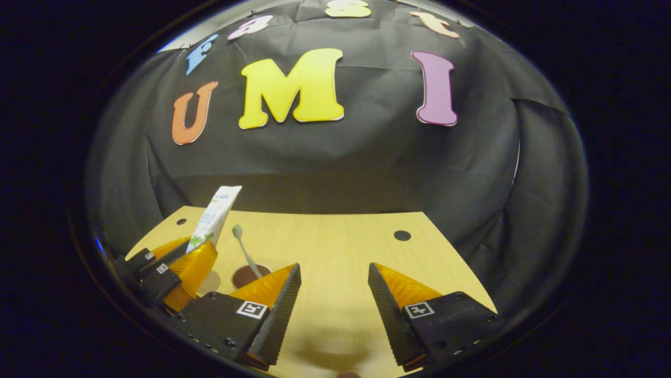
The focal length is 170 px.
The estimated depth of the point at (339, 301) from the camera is twenty-eight centimetres.
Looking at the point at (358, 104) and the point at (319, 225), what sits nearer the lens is the point at (358, 104).
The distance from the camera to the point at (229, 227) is fifty centimetres.
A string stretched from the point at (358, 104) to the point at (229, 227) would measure fifty-nine centimetres.
